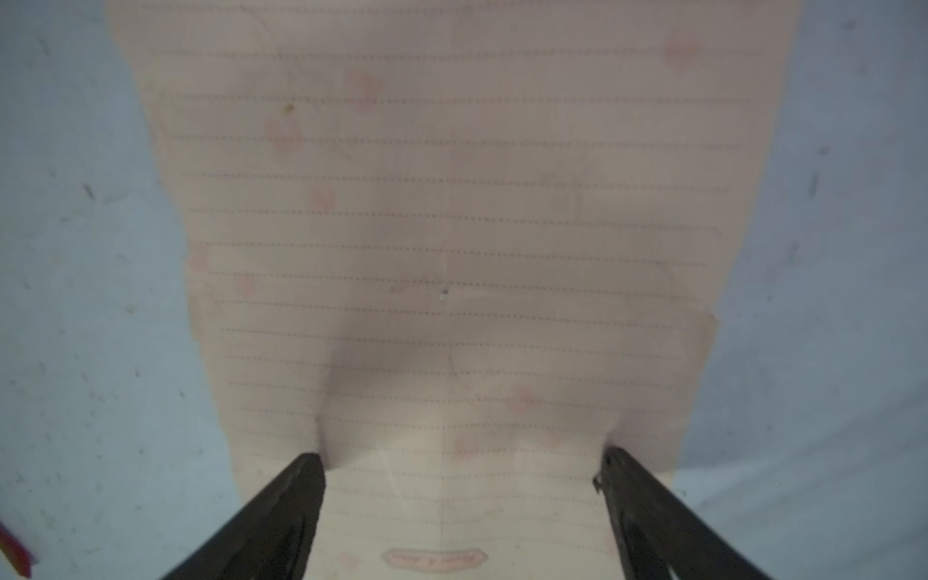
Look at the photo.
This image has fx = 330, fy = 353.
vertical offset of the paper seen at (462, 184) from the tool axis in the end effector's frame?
Up by 2.9 inches.
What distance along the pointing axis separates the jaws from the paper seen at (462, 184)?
0.7 inches.
